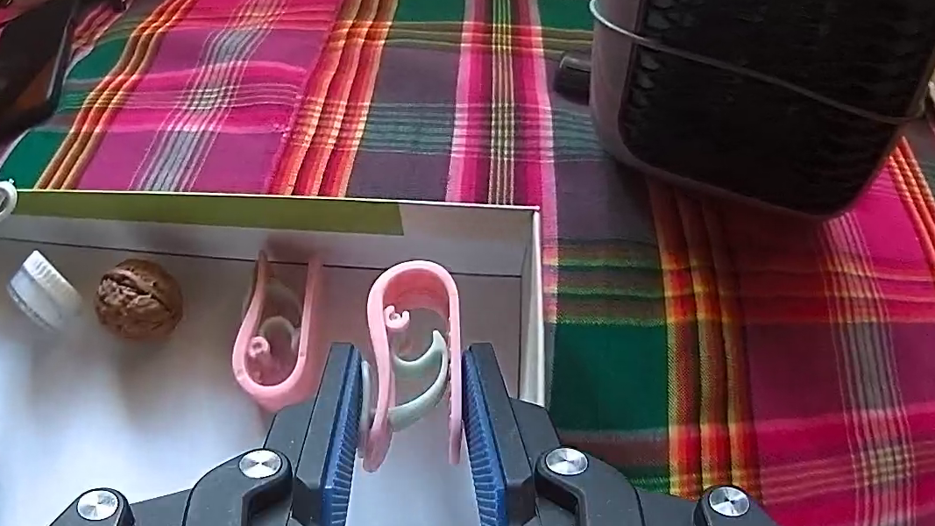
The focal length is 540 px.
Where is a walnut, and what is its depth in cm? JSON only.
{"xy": [138, 302], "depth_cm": 14.9}
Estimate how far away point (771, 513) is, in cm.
11.4
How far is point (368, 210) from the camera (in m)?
0.150
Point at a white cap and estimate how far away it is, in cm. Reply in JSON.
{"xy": [41, 294], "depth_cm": 15.3}
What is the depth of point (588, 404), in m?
0.143
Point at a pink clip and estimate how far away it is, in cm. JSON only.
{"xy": [275, 346], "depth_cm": 15.0}
